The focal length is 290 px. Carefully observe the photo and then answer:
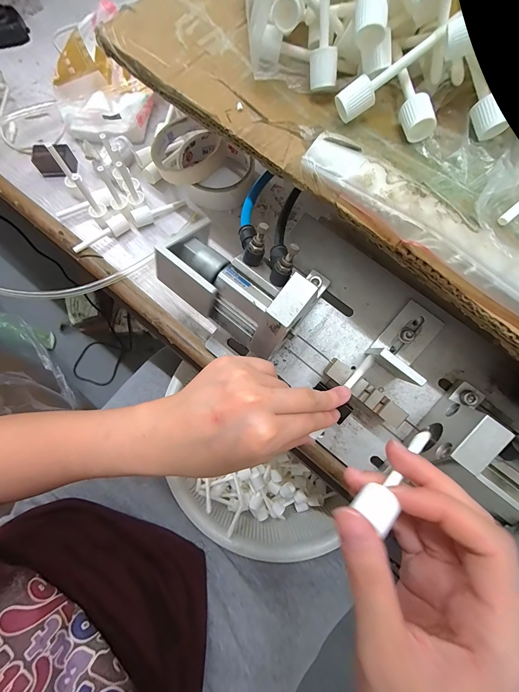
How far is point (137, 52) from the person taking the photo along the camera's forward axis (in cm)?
23.0

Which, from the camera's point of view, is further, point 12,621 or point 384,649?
point 12,621

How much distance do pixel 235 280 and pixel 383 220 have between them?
0.352 ft

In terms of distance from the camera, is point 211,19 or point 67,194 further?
point 67,194

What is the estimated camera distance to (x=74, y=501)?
35.9 cm

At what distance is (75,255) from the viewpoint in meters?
0.324

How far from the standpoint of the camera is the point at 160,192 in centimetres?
36.6

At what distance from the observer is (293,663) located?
0.360 meters

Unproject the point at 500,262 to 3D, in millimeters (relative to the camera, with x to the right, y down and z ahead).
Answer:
(136, -47, 167)

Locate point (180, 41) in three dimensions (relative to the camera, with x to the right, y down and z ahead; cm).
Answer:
(-6.3, -24.1, 23.4)

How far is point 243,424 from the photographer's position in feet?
0.552

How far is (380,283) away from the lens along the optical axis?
0.265 m

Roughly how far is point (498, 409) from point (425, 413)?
58 mm

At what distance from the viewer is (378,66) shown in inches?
7.57

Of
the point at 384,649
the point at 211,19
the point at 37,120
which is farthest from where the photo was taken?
the point at 37,120

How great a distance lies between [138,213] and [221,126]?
0.159 meters

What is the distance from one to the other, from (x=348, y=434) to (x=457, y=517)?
13.9 cm

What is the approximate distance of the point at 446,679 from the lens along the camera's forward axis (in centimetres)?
11.5

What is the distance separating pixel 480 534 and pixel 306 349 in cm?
17.7

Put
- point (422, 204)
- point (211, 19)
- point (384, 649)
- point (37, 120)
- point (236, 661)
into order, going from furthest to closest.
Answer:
point (37, 120), point (236, 661), point (211, 19), point (422, 204), point (384, 649)

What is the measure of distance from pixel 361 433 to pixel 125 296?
10.86 inches

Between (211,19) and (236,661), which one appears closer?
(211,19)

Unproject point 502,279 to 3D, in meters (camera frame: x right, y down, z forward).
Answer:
(0.139, -0.038, 0.168)
